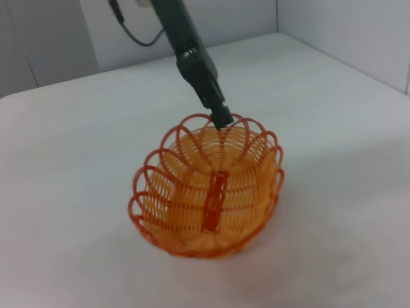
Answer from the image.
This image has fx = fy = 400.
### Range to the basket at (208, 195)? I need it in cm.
The camera is 41.6 centimetres from the basket at (208, 195).

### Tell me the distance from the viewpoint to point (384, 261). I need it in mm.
The camera is 342 millimetres from point (384, 261).

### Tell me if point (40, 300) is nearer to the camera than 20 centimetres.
nope

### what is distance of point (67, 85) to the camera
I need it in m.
I'd say 0.800 metres.

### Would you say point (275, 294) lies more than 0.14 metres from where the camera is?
yep

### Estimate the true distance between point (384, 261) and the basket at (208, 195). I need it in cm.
About 17.0 centimetres apart.

